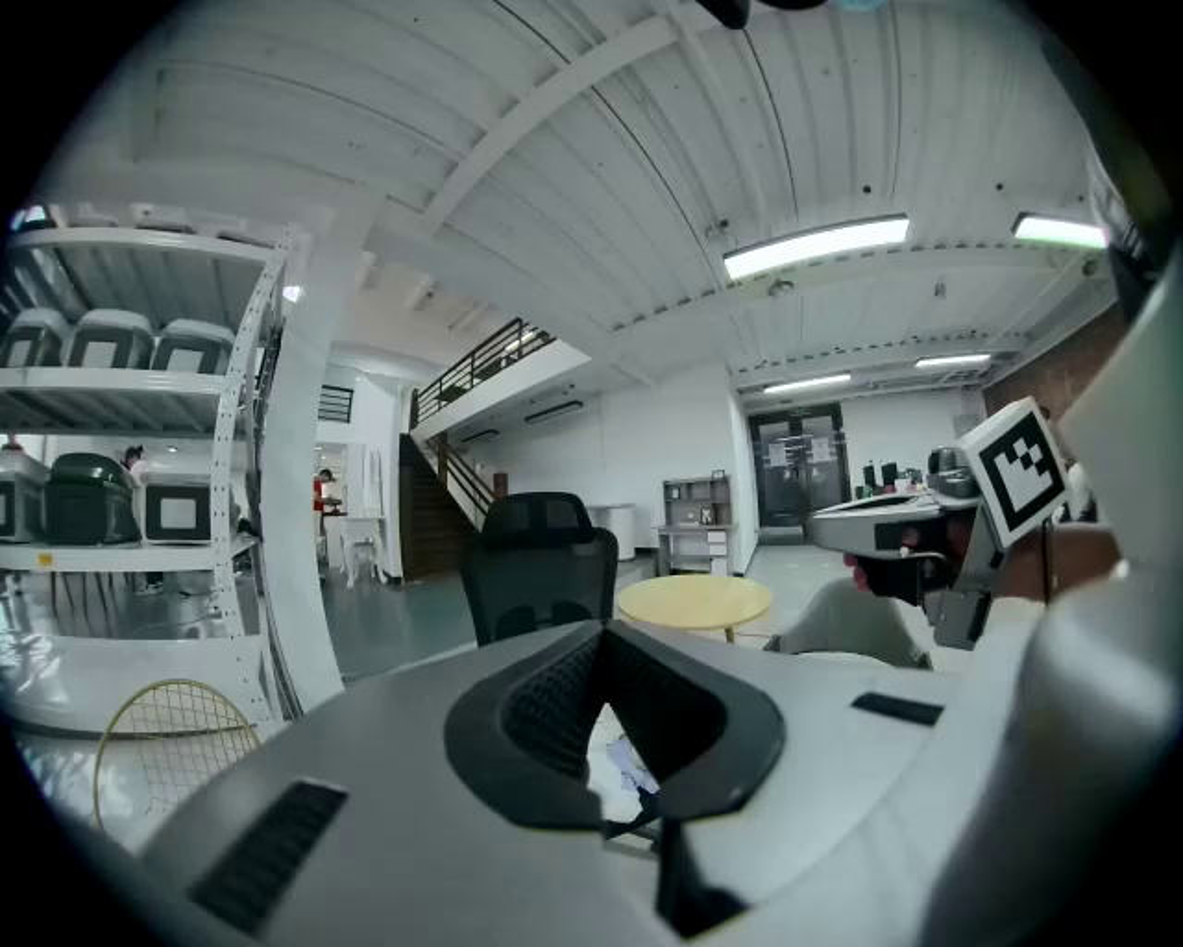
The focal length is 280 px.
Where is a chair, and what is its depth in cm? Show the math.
Pixel: (536, 557)
Endpoints: (463, 577), (619, 546)
Apparent span = √((619 − 463)² + (577 − 546)²) = 159 px
Actual span ≈ 50.3 cm
Distance = focal length × actual span ÷ apparent span = 280 × 50.3 ÷ 159 = 88.6 cm
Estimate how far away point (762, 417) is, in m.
4.669
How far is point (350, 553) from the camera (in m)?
2.518
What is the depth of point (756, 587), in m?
0.998
